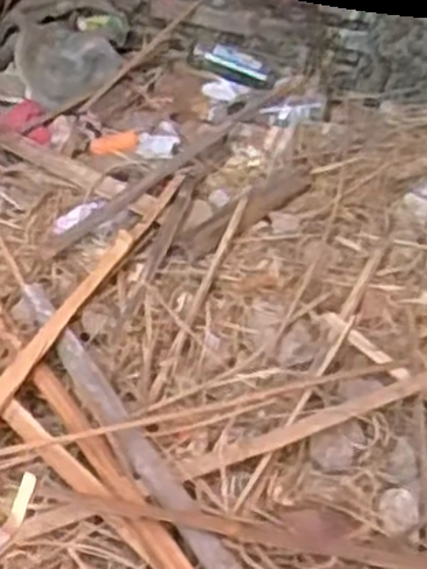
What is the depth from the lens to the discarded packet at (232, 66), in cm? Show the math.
Opposite edges: (192, 48), (273, 82)
Physical size across the view: about 16.8 cm
Size in the image = sqrt((273 - 192)^2 + (82 - 48)^2) = 88 px
Focal length: about 920 px
Distance = focal length * physical size / size in the image = 920 * 16.8 / 88 = 175.6 cm
